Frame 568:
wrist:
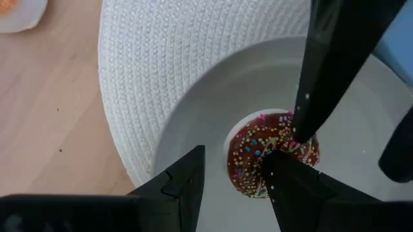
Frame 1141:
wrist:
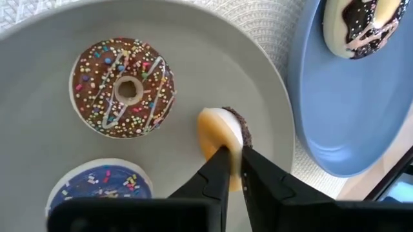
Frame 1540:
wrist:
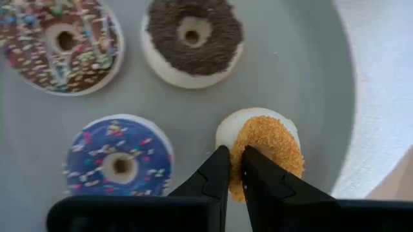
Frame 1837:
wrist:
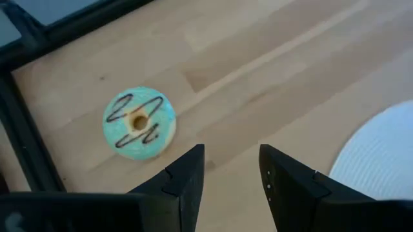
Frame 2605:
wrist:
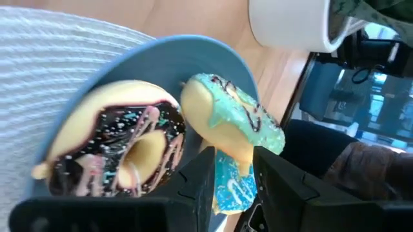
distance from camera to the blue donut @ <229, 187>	0.16 metres
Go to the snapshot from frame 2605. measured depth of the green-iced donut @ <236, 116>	0.13 metres
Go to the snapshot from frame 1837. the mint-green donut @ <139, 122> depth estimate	0.23 metres
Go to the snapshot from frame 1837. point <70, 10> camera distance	0.27 metres
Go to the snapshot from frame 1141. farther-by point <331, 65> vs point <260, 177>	0.13 metres
